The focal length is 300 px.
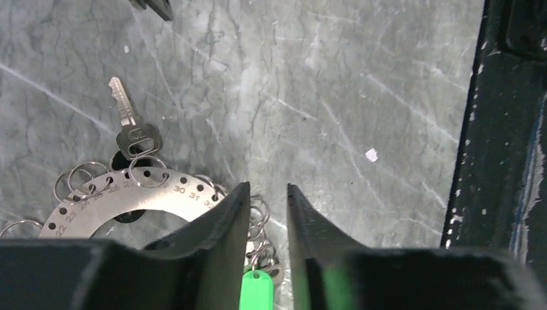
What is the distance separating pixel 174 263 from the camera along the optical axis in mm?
47

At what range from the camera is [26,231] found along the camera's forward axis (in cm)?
18.8

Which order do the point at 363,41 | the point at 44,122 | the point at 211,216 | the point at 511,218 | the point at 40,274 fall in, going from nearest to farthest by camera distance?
the point at 40,274, the point at 211,216, the point at 44,122, the point at 363,41, the point at 511,218

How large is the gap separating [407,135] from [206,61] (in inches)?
6.14

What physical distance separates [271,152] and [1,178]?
0.167m

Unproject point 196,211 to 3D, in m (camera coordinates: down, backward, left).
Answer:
(0.037, -0.200, 0.051)

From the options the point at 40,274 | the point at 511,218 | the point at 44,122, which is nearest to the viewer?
the point at 40,274

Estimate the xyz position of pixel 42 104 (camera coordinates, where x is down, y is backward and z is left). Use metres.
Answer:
(-0.031, -0.186, 0.142)

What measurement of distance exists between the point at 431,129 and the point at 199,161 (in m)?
0.175

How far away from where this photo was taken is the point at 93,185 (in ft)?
0.617

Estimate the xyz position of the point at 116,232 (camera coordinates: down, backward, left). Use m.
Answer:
(0.050, -0.197, 0.102)

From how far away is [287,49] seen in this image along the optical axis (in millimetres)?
208

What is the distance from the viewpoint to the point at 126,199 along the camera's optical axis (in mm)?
193

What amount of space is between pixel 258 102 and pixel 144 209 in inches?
4.06

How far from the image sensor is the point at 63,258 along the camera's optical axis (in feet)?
0.110

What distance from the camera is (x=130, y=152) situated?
19.2 cm

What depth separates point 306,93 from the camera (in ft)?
0.694

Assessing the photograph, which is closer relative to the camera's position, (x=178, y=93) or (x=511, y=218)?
(x=178, y=93)

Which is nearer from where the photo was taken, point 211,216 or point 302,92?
point 211,216

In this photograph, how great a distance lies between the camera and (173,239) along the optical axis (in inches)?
3.16

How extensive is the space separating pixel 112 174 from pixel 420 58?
23.2cm

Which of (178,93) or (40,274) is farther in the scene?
(178,93)

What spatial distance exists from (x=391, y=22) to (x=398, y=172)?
0.365 feet
